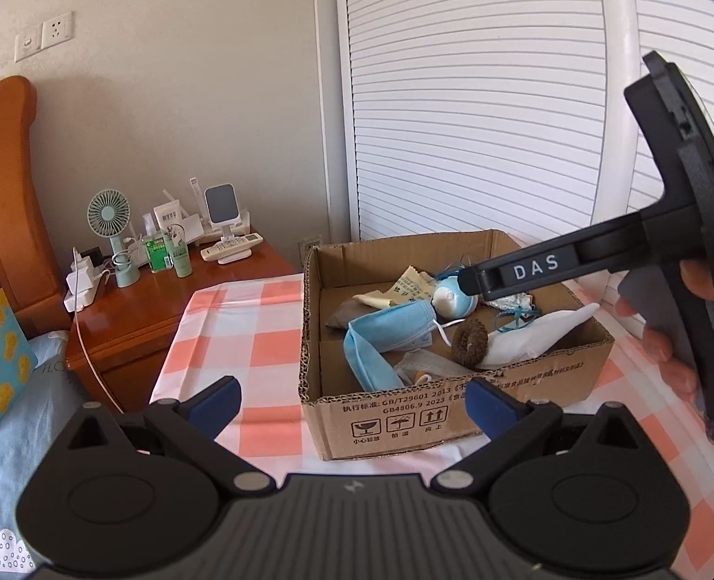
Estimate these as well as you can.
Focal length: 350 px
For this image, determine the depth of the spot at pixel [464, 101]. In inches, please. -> 22.4 in
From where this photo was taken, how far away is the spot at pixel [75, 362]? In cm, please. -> 43.9 cm
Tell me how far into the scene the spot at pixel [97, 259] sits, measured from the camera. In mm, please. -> 656 mm
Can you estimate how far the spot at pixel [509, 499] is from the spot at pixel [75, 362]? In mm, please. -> 650 mm
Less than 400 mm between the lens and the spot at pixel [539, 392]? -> Yes
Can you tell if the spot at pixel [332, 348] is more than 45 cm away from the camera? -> No
